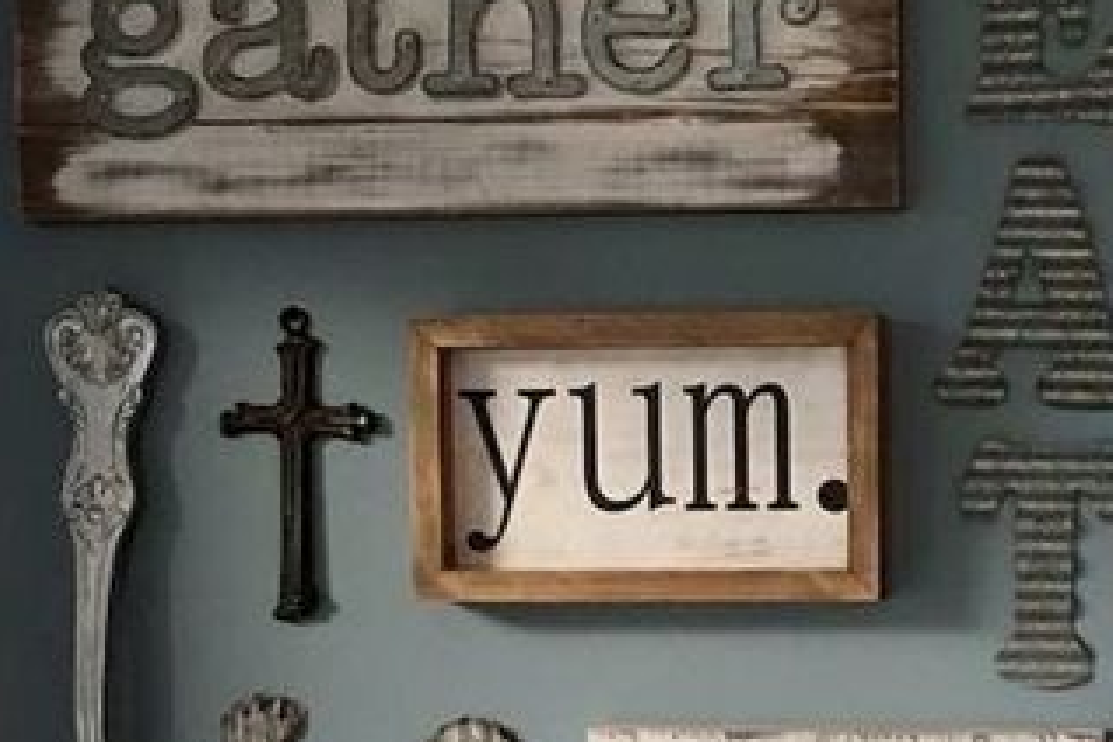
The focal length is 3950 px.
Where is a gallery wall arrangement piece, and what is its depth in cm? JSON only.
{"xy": [463, 40], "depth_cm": 212.1}
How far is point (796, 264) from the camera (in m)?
2.120
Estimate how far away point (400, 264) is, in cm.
214.8
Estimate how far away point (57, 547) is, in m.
2.172
